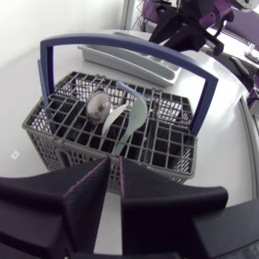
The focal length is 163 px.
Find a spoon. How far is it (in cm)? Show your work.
Location: (98, 108)
Endpoints: (86, 111), (111, 103)
Size in the image = √((111 − 86)² + (111 − 103)²) = 26 px
Physical size ≈ 3.3 cm
Distance = focal length × physical size / size in the image = 163 × 3.3 / 26 = 20.7 cm
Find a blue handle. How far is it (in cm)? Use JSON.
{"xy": [132, 49], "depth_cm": 15.3}
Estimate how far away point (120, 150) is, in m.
0.185
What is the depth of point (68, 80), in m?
0.259
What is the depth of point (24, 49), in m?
0.575
